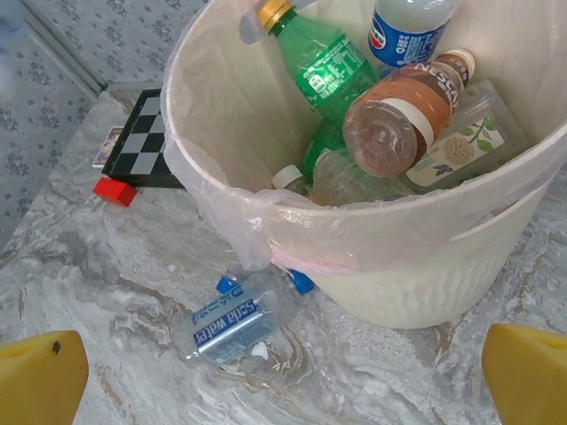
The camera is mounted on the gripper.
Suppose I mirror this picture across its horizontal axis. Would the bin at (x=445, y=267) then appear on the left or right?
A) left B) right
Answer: B)
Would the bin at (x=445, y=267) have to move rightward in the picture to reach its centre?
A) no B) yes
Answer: A)
